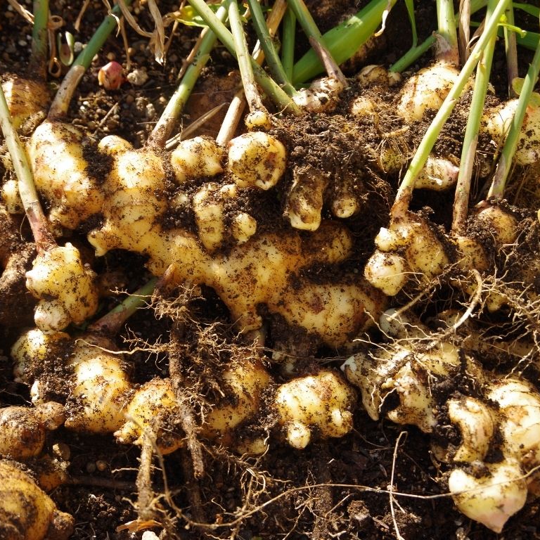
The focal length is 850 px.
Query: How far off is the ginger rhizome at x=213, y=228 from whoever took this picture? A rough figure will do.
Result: Roughly 39 cm
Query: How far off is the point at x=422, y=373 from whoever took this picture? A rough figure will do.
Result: Roughly 38 cm
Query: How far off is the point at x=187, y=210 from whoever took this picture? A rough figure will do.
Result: Roughly 39 cm
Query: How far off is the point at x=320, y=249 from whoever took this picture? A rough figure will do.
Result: Roughly 40 cm
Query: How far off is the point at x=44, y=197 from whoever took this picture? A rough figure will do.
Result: Roughly 40 cm
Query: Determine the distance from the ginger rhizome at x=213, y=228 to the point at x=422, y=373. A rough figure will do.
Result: Roughly 11 cm
